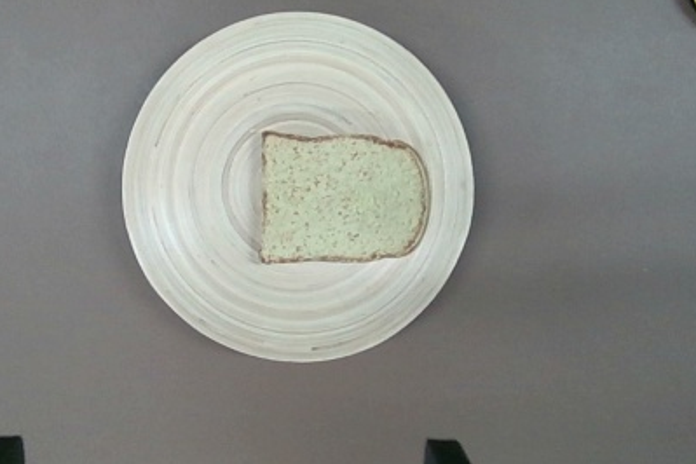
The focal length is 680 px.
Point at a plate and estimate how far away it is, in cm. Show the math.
Position in the image: (283, 72)
Edge pixels: (122, 186), (471, 186)
Size in pixels = 471 - 122 = 349 px
Real size: about 30.1 cm
Distance from the camera = focal length * real size / size in pixels = 680 * 30.1 / 349 = 58.6 cm
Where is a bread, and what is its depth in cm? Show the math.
Position in the image: (344, 197)
Edge pixels: (263, 197), (429, 199)
Size in pixels = sqrt((429 - 263)^2 + (199 - 197)^2) = 166 px
Real size: about 14.3 cm
Distance from the camera = focal length * real size / size in pixels = 680 * 14.3 / 166 = 58.6 cm
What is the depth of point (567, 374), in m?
0.632
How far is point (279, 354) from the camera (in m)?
0.606
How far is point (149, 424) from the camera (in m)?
0.651
